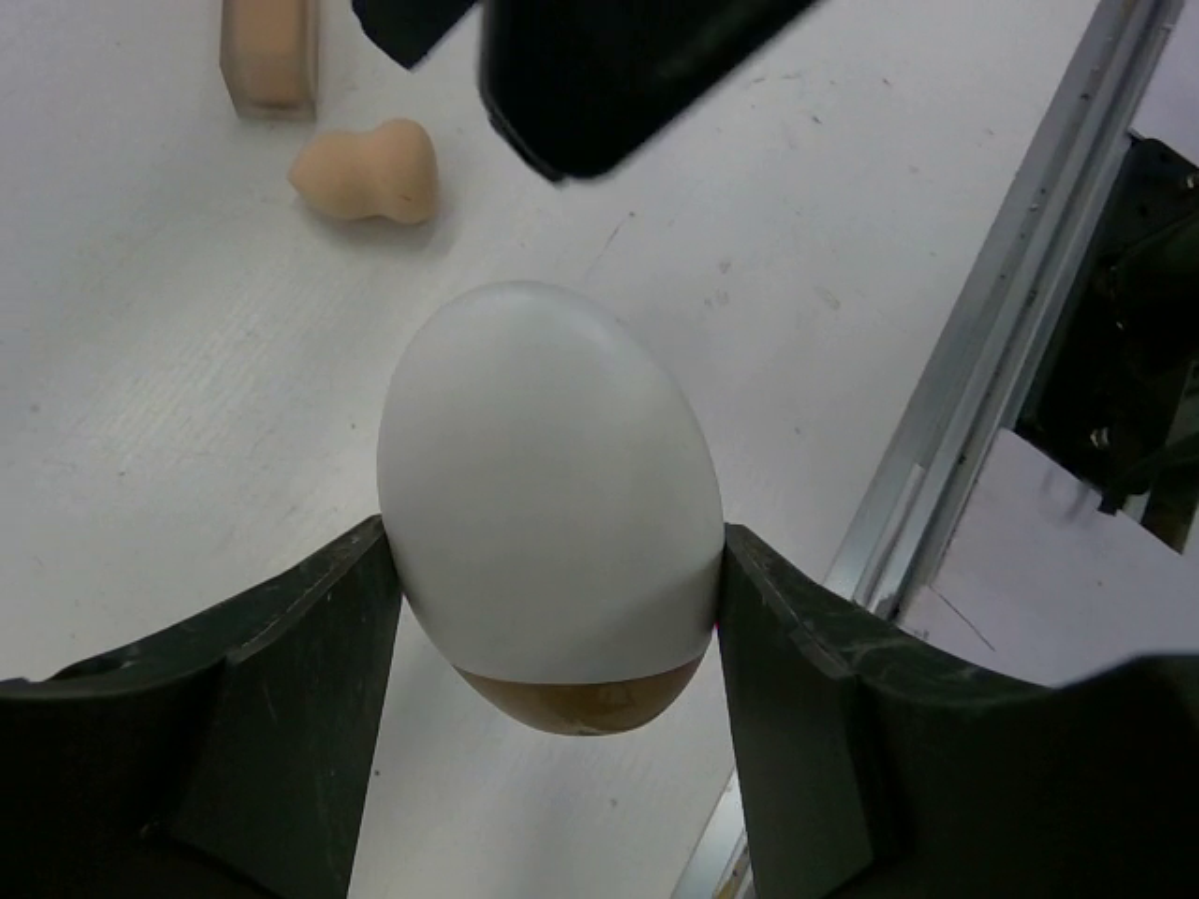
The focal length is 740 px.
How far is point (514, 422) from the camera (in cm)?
11.4
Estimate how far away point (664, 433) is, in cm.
11.9
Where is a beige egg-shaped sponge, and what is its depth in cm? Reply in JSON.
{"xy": [371, 173], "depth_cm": 27.6}
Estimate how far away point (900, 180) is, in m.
0.368
